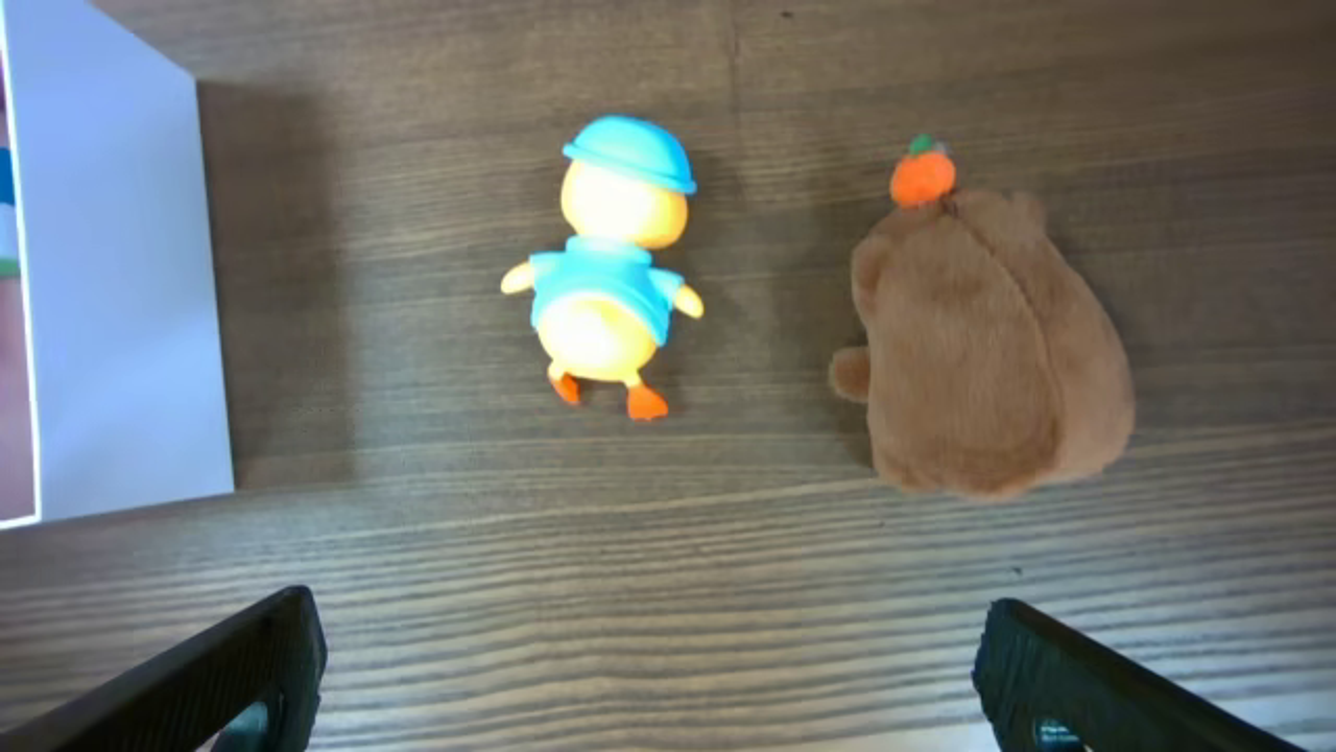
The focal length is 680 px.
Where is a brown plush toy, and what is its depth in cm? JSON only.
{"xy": [990, 379], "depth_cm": 20.9}
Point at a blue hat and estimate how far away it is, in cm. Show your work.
Position in the image: (623, 145)
Edges: (580, 131), (690, 165)
Apparent span = sqrt((690 - 580)^2 + (165 - 131)^2) = 115 px
Real span: about 4.4 cm
Distance = focal length * real span / apparent span = 680 * 4.4 / 115 = 26.0 cm
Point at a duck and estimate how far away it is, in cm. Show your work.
Position in the image: (610, 299)
Edges: (565, 400), (663, 128)
Apparent span = sqrt((663 - 565)^2 + (400 - 128)^2) = 289 px
Real span: about 11.4 cm
Distance = focal length * real span / apparent span = 680 * 11.4 / 289 = 26.8 cm
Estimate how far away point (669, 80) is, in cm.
30.2
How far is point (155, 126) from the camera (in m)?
0.275
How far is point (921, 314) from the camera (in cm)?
22.5
